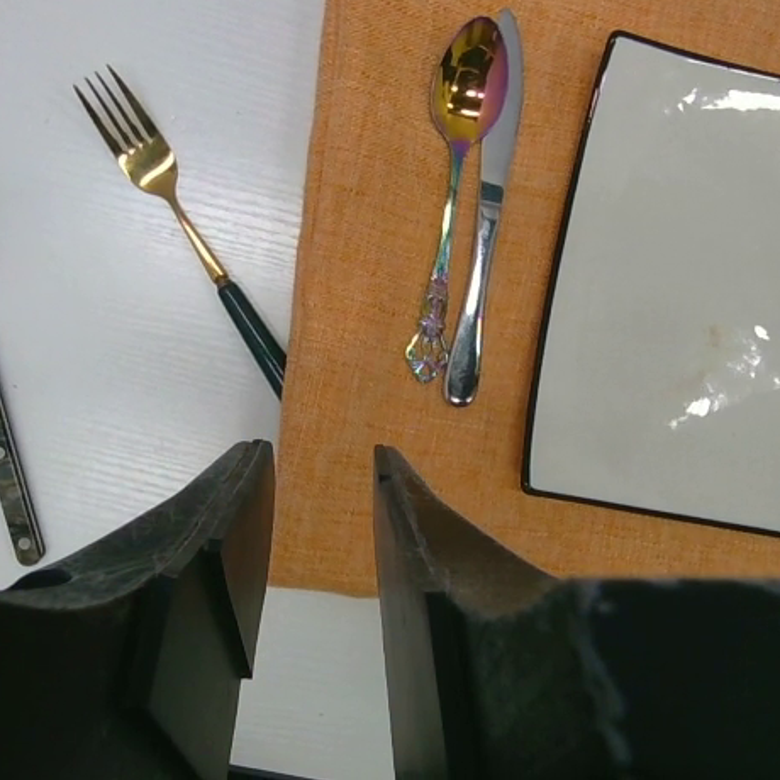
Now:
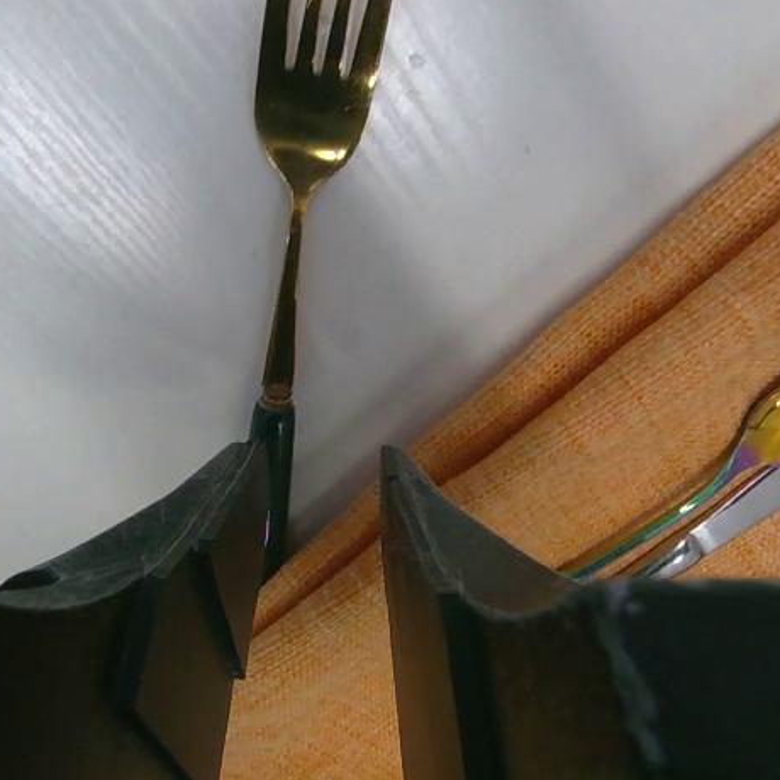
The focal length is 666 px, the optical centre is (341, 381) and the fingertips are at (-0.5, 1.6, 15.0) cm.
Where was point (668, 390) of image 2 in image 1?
[359, 138]
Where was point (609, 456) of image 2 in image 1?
[384, 191]
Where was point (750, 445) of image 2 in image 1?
[454, 137]
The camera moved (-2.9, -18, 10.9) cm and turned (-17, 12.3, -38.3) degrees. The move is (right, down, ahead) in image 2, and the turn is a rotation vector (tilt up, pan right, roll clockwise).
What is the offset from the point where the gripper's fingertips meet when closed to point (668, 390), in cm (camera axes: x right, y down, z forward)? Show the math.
Same point in image 1: (359, 138)
Lens distortion: small
Corrected for the turn = (359, 138) rotated by (17, -12.3, 38.3) degrees = (458, -73)
Parallax in y = -73 − 390 = -463 px
Pixels from centre = -73 − 381 = -454 px
Depth = (focal length × move down − pixels from centre × move ahead) / parallax = (666 × (-18) − (-454) × 10.9) / (-463) = (-11988 − (-4948.6)) / (-463) = -7039.4 / (-463) = 15.2 cm
Right of the camera = (x − centre x) × depth / focal length = (668 − 341) × 15.2 / 666 = 7.5 cm
Down from the camera = (y − centre y) × depth / focal length = (390 − 381) × 15.2 / 666 = 0.2 cm
From the fingertips = (right, down, depth) − fingertips = (7.5, 0.2, 15.2) − (-0.5, 1.6, 15.0) = (8.0, -1.4, 0.2) cm
Would closing now pinch that exact spot? no
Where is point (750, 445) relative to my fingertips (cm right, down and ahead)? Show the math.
Same point in image 1: (454, 137)
Lens distortion: small
Corrected for the turn = (454, 137) rotated by (17, -12.3, 38.3) degrees = (533, 7)
Parallax in y = 7 − 445 = -438 px
Pixels from centre = 7 − 381 = -374 px
Depth = (focal length × move down − pixels from centre × move ahead) / parallax = (666 × (-18) − (-374) × 10.9) / (-438) = (-11988 − (-4076.6)) / (-438) = -7911.4 / (-438) = 18.1 cm
Right of the camera ≈ 11.3 cm
Down from the camera ≈ 1.8 cm
From the fingertips = (right, down, depth) − fingertips = (11.3, 1.8, 18.1) − (-0.5, 1.6, 15.0) = (11.8, 0.2, 3.1) cm
Would closing now pinch that exact spot? no
